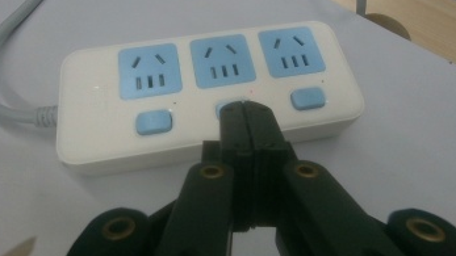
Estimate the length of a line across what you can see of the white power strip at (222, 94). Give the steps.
Real span ≈ 16.3 cm
Endpoints: (58, 116), (352, 77)
Span in the image = √((352 − 58)² + (116 − 77)²) = 297 px
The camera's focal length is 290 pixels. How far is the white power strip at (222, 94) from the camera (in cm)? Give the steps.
Depth = focal length × real span / span in the image = 290 × 16.3 / 297 = 15.9 cm
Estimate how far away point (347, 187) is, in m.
0.17
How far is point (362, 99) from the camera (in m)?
0.16
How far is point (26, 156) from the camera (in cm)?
16.8
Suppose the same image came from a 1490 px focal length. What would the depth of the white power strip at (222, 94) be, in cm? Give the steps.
Depth = focal length × real span / span in the image = 1490 × 16.3 / 297 = 81.8 cm
